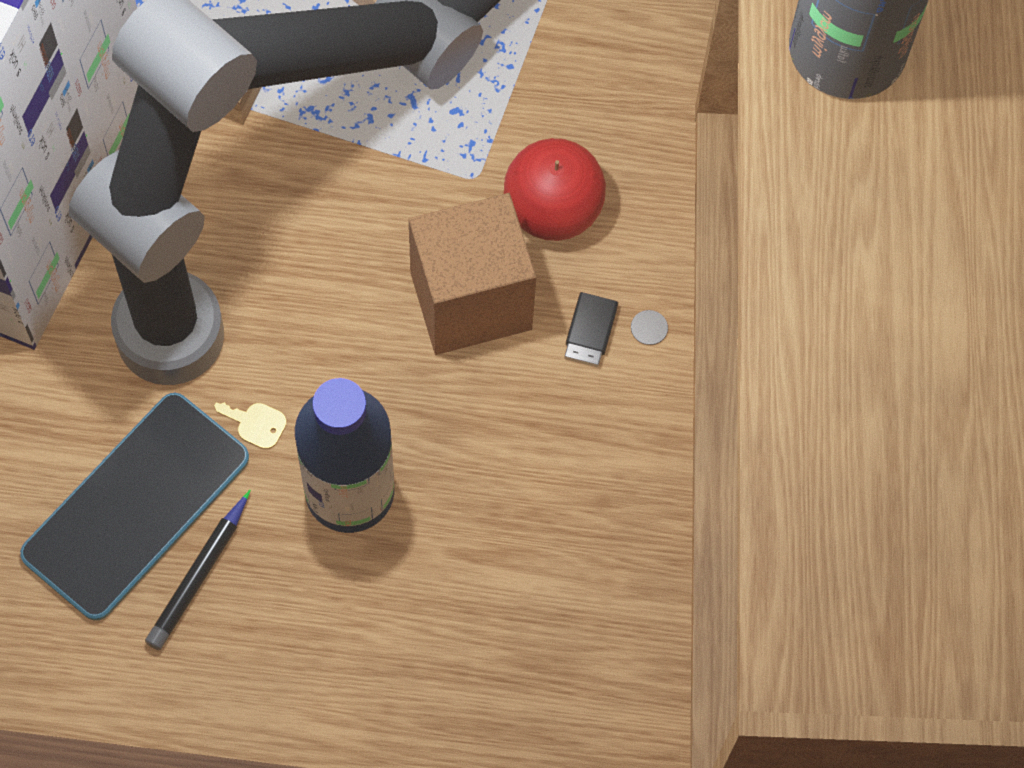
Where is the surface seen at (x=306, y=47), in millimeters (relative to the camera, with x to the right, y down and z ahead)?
(-118, -193, 1434)

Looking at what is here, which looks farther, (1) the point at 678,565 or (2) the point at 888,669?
(1) the point at 678,565

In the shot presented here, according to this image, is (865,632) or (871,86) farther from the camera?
(871,86)

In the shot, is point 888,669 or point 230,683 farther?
point 230,683

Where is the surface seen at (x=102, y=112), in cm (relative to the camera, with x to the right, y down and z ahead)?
(-25.6, -17.0, 155.9)

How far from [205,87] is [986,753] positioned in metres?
0.532

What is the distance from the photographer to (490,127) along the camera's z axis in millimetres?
1672

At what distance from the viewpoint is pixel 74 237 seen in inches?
62.95

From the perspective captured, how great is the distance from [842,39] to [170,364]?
497 mm

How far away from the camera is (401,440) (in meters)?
1.592

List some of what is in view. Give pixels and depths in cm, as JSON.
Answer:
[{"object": "key", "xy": [256, 423], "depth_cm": 159.1}, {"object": "coin", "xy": [649, 327], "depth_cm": 162.1}]

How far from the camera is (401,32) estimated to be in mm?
1553

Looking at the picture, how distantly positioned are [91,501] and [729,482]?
40.1cm

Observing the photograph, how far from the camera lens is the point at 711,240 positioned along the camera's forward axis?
163.3 cm

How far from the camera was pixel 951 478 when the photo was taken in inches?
51.06

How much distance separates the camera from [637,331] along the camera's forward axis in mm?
1620

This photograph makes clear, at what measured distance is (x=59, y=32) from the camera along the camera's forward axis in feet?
4.691

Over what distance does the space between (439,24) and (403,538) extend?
331mm
